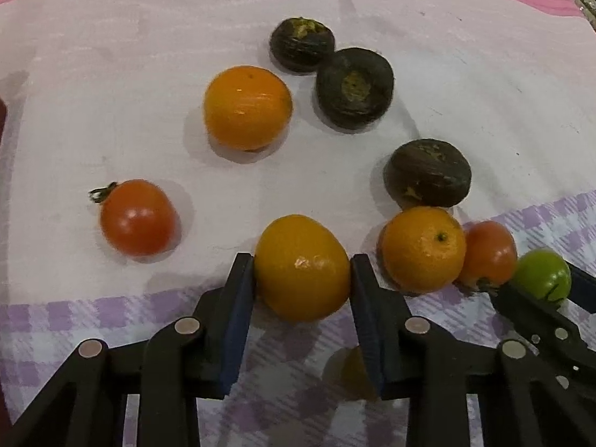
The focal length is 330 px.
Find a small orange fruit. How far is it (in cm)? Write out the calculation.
Pixel: (246, 101)
Edge pixels: (203, 108), (292, 108)
Apparent size = 292 - 203 = 89 px
Real size ≈ 3.9 cm
Depth = focal length * real size / apparent size = 330 * 3.9 / 89 = 14.5 cm
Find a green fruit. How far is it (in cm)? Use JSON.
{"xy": [300, 43], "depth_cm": 16.7}
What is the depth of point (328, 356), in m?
0.12
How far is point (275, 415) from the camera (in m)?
0.11
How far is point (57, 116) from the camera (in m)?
0.14
